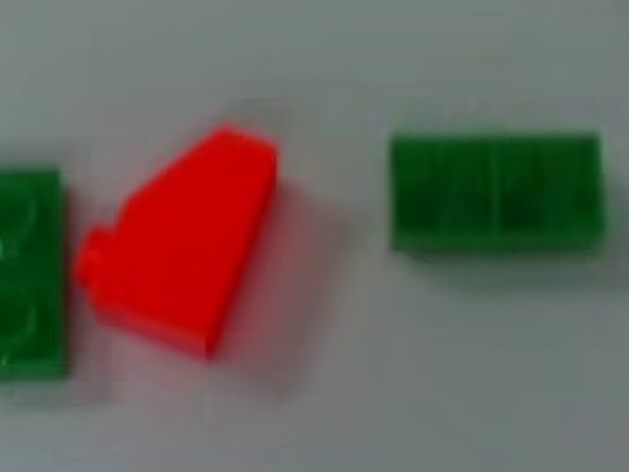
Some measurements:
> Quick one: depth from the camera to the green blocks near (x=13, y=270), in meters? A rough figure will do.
around 0.22 meters
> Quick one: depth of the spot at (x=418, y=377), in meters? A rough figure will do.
around 0.23 meters
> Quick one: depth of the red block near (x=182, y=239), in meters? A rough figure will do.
around 0.22 meters
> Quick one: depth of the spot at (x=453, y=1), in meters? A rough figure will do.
around 0.24 meters
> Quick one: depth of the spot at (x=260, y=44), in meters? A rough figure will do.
around 0.24 meters
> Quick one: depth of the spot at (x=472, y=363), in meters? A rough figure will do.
around 0.23 meters
